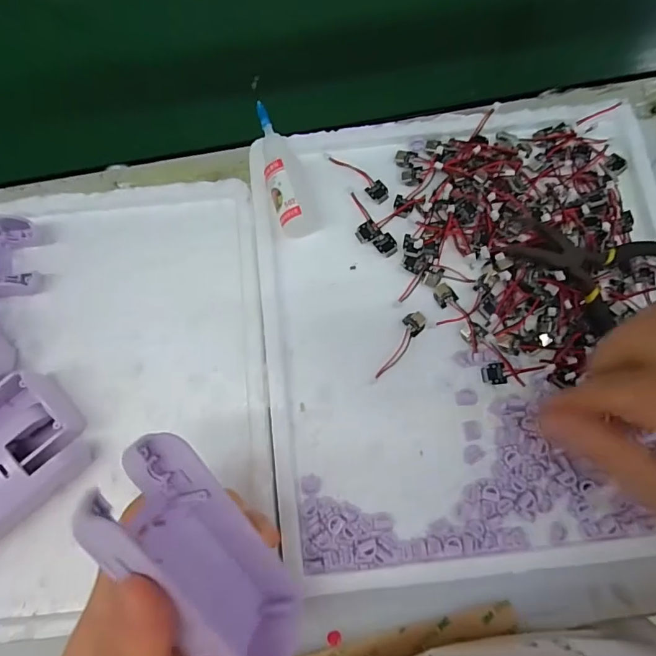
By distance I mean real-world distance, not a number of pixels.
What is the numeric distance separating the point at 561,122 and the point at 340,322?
198 mm

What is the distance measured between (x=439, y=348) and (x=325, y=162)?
140mm

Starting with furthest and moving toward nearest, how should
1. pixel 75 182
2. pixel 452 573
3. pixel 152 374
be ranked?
pixel 75 182 > pixel 152 374 > pixel 452 573

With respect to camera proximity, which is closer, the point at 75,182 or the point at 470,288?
the point at 470,288

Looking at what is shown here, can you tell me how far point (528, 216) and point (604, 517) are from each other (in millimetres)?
178

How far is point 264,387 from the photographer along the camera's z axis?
264 millimetres

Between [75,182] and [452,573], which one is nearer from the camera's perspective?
[452,573]

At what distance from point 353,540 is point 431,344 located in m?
0.119

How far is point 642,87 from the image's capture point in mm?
335

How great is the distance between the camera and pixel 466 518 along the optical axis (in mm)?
254

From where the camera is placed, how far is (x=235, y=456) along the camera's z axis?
0.258 meters

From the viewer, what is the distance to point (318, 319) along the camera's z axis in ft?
0.919

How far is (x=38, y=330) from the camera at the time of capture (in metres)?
0.283

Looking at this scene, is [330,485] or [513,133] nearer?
[330,485]

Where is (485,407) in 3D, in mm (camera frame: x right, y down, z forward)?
(92, 47, 269)

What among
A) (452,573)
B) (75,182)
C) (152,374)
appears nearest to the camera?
(452,573)

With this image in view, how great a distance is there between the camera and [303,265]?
11.27 inches

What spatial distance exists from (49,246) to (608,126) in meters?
0.376

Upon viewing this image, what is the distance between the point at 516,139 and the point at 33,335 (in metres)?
0.330

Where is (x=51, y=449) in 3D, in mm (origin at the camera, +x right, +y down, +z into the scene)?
(-147, 64, 243)

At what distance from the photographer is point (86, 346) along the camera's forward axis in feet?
0.923

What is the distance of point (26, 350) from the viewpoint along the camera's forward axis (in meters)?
0.278

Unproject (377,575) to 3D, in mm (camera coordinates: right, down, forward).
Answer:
(27, 133, 248)
